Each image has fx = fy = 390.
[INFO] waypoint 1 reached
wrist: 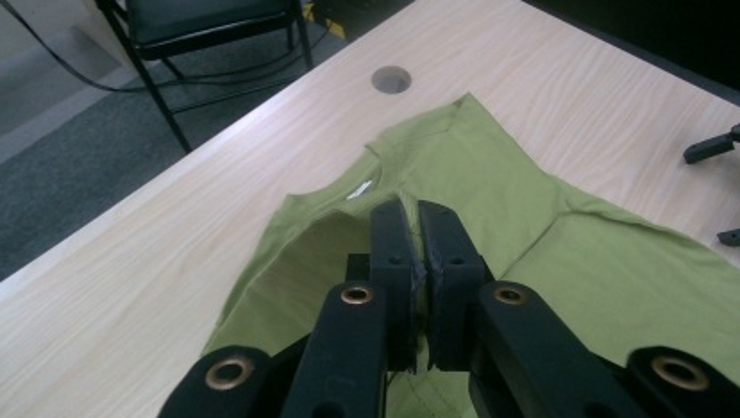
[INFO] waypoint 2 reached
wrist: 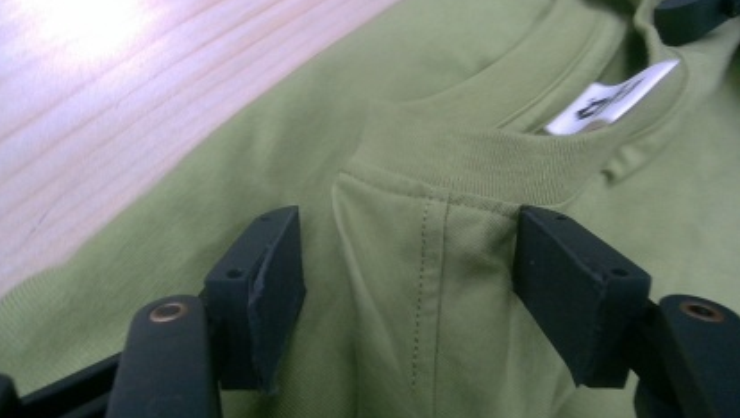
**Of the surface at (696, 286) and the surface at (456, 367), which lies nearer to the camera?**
the surface at (456, 367)

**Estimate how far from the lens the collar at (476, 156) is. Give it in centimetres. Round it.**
11 centimetres

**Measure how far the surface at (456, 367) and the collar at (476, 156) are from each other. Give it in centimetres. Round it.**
6 centimetres

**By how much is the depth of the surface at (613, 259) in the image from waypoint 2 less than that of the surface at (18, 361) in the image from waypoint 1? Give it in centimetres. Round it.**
25 centimetres

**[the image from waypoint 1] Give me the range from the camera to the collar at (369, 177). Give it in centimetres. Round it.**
39 centimetres

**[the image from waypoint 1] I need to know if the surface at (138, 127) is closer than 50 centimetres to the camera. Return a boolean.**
false

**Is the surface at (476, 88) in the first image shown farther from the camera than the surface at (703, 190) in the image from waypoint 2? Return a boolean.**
true

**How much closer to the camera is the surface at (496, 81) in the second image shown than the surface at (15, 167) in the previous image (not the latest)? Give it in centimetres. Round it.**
104 centimetres

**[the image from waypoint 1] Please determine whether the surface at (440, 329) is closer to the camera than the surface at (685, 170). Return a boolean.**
true

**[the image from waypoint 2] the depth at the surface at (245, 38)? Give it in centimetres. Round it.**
15 centimetres

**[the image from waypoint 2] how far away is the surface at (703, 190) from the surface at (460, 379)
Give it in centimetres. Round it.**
13 centimetres

